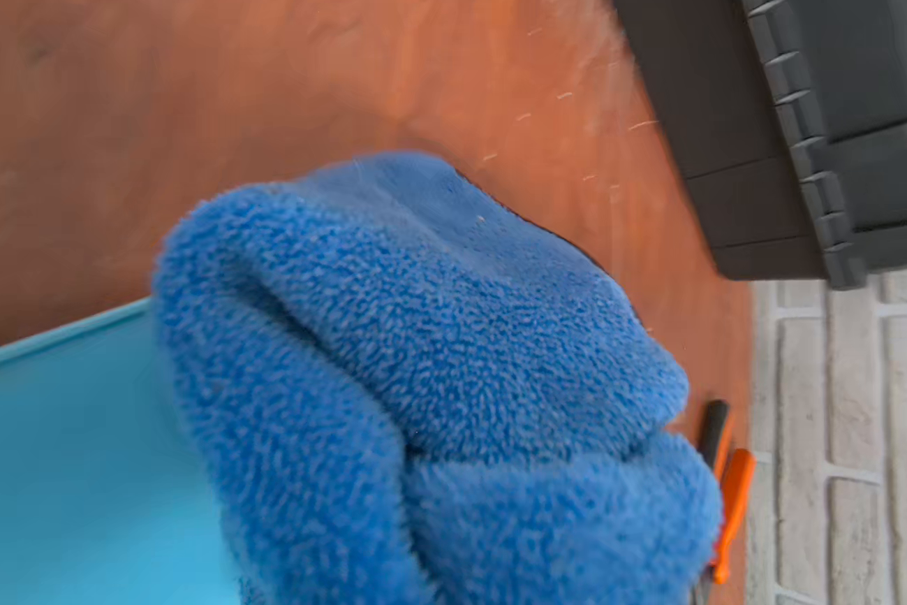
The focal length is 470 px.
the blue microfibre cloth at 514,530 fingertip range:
1.8 inches.
